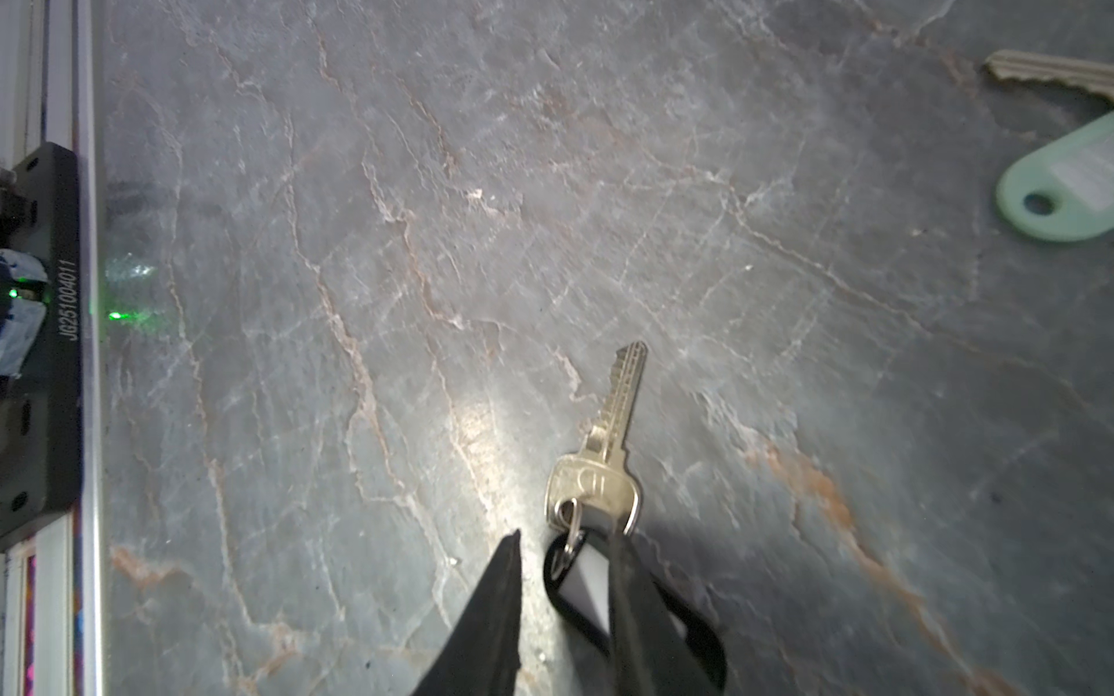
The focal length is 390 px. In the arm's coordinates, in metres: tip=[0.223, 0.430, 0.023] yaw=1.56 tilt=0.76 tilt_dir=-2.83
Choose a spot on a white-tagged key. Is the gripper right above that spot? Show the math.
White-tagged key: pixel (589, 477)
Spot straight below the gripper: (571, 544)
Error right in the image ≈ 0.005 m
Error up in the image ≈ 0.016 m
Image right, in the arm's axes = (cos(yaw), sin(yaw)) = (cos(1.56), sin(1.56)) = (0.011, 1.000)
Image up, in the arm's axes = (-sin(yaw), cos(yaw)) = (-1.000, 0.011)
Move = error right × image right + error up × image up = 0.005 × (0.011, 1.000) + 0.016 × (-1.000, 0.011) = (-0.016, 0.005) m
Goal = tip + move = (0.223, 0.430) + (-0.016, 0.005) = (0.207, 0.435) m
Length of the move = √((-0.016)² + 0.005²) = 0.017 m
Lined up (within 0.02 m)? 0.017 < 0.02, so yes
